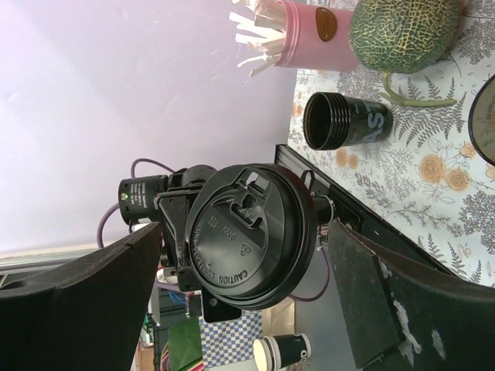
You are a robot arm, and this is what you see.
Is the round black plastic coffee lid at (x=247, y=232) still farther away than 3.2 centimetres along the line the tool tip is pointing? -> no
